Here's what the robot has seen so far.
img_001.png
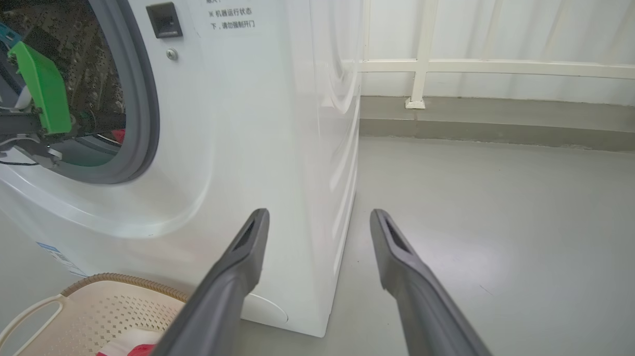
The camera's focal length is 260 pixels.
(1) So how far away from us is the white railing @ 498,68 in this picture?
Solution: 828 mm
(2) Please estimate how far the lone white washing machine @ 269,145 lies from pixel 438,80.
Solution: 1036 mm
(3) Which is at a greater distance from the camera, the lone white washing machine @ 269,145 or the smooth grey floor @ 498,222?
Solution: The smooth grey floor
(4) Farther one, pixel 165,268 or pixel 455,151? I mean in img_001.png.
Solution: Pixel 455,151
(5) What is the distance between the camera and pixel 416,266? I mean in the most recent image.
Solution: 73 mm
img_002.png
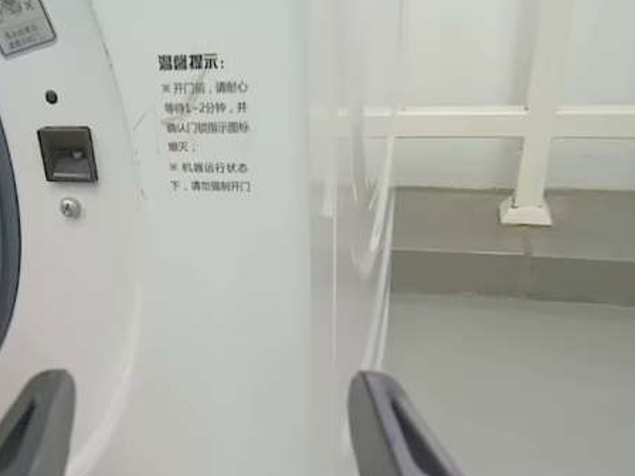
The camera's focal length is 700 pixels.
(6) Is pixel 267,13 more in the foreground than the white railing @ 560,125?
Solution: Yes
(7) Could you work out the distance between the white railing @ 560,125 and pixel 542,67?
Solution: 94 mm
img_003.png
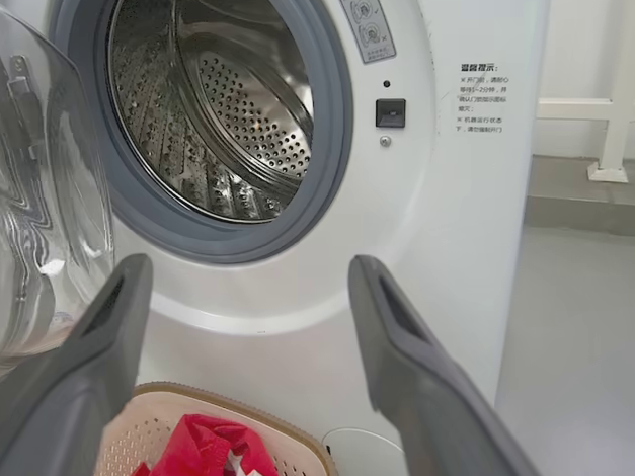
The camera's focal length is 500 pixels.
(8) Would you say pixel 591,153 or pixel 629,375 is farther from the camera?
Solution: Pixel 591,153
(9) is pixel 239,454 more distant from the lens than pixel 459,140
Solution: Yes
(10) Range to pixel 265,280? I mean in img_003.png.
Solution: 501 mm
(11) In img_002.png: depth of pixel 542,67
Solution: 991 mm
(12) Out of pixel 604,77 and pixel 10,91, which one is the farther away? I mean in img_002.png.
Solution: Pixel 604,77
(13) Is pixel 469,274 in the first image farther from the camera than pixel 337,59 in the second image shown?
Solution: Yes
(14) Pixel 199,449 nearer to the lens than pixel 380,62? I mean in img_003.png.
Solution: No
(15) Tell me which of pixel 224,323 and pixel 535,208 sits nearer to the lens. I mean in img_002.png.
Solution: Pixel 224,323
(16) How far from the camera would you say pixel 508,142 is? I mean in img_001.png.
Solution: 907 mm
